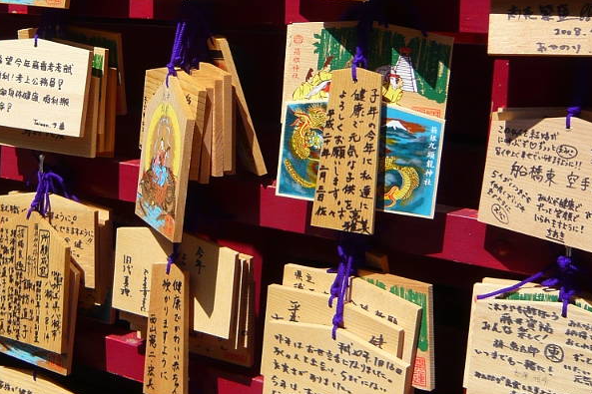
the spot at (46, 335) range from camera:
1.243 metres
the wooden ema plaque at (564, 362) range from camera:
0.982 metres
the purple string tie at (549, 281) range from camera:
1.007 metres
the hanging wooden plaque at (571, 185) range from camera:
0.958 metres
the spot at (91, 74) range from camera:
1.180 metres
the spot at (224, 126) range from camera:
1.103 metres
